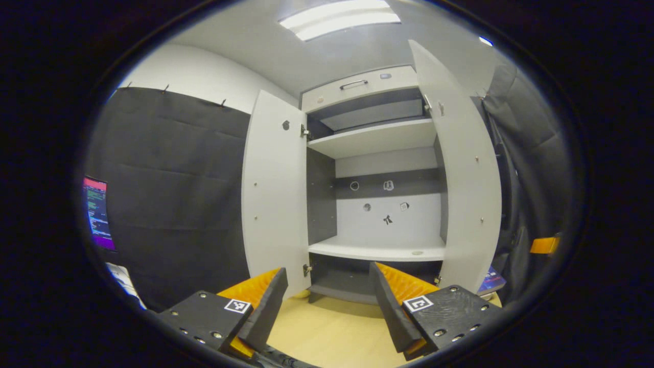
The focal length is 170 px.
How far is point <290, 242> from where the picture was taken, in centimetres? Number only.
52.0
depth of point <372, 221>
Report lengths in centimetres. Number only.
75.3
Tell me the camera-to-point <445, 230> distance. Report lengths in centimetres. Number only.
47.0
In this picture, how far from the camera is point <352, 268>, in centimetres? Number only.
73.5
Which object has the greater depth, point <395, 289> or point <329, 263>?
point <329, 263>
